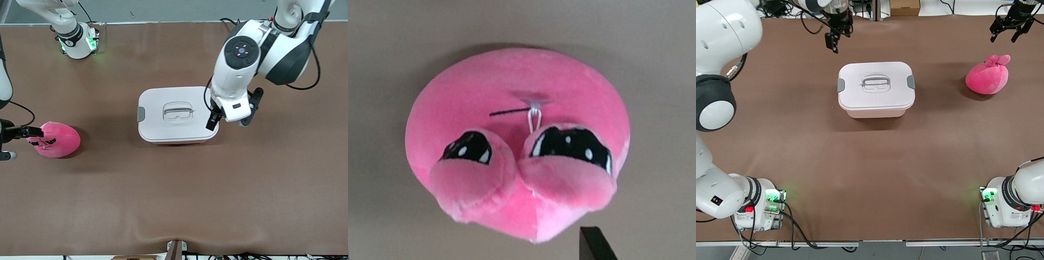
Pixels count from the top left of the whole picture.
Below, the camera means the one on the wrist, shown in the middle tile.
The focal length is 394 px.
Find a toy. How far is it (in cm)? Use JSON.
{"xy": [519, 142], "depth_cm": 25.2}
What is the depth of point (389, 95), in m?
0.409
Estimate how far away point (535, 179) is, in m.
0.226
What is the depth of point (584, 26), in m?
0.370
